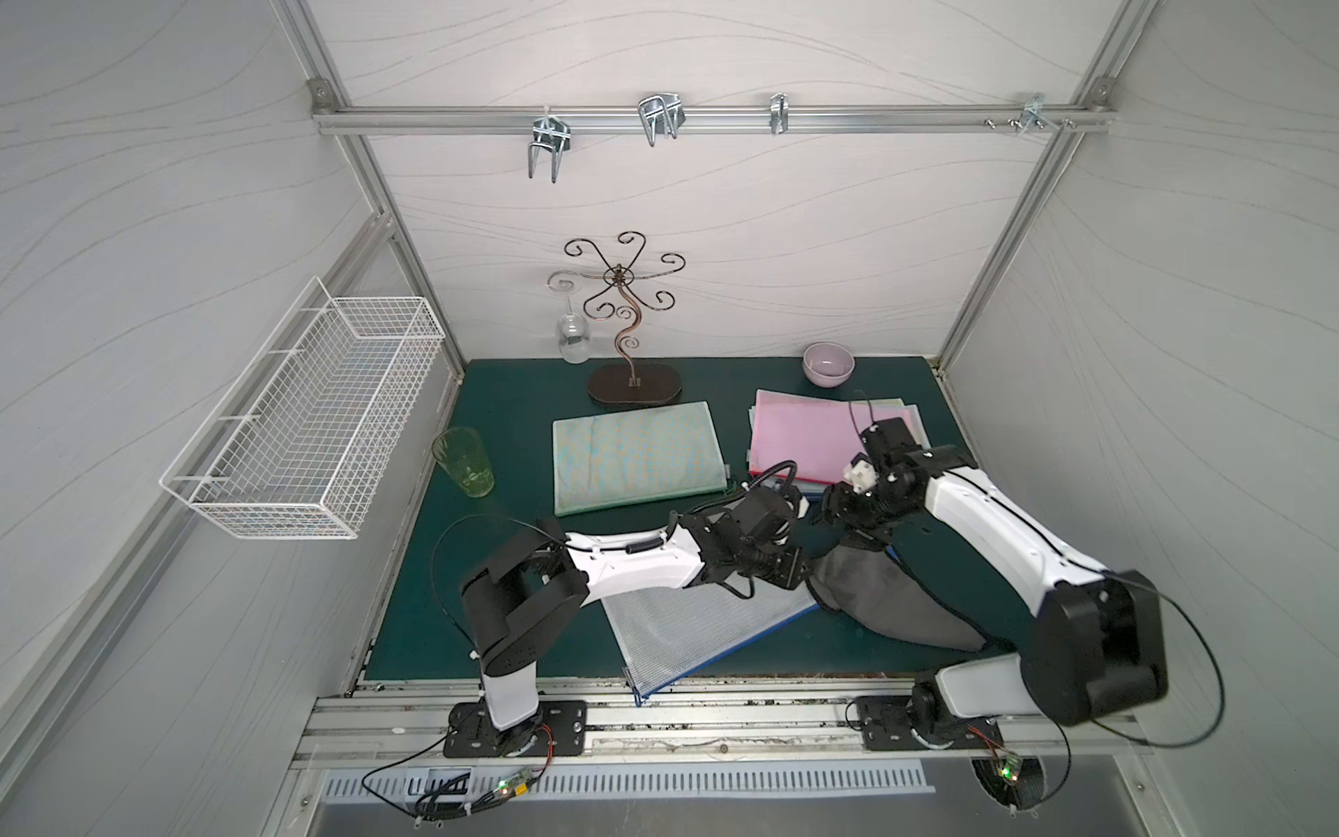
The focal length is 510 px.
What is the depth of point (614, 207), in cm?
97.3
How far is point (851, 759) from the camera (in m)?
0.744
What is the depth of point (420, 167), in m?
0.901
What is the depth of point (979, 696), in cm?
58.8
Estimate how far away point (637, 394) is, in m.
1.166
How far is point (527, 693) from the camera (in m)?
0.602
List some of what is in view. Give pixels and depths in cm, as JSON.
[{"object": "green mesh document bag", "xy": [654, 455], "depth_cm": 103.5}, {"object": "green drinking glass", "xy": [460, 451], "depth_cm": 96.3}, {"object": "hanging wine glass", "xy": [573, 330], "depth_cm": 98.0}, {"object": "bronze scroll stand", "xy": [628, 383], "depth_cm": 117.7}, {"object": "purple bowl", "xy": [826, 364], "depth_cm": 119.7}]
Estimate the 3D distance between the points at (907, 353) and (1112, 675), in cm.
86.5
